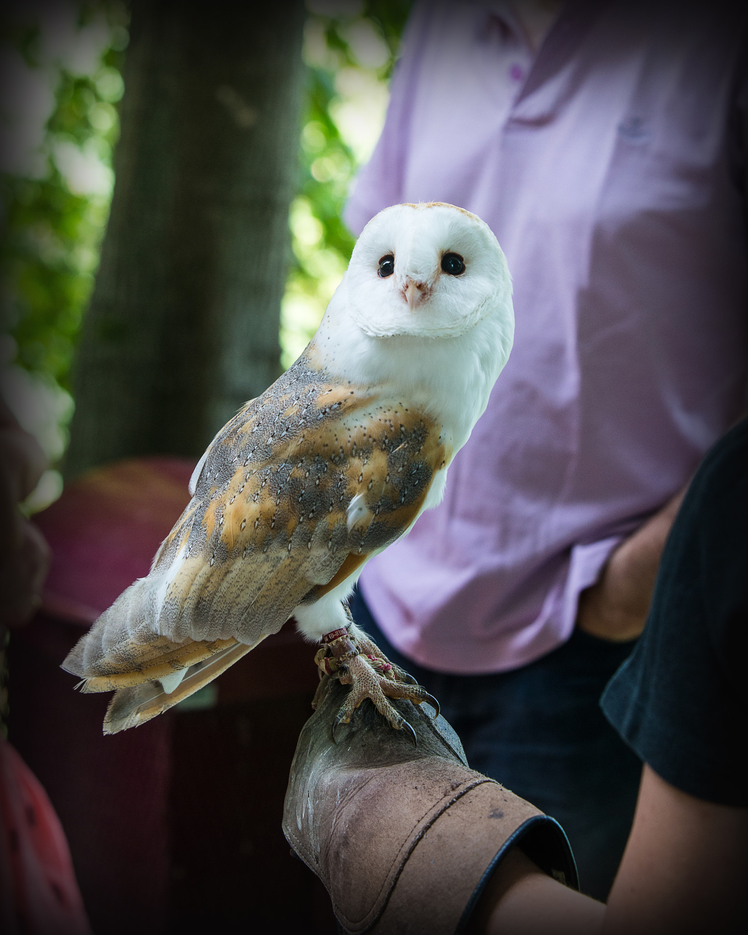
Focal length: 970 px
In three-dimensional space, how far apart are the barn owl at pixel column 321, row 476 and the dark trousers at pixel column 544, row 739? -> 41.4 centimeters
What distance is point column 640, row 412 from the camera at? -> 73.8 centimeters
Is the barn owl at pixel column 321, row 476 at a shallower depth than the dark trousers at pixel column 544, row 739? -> Yes
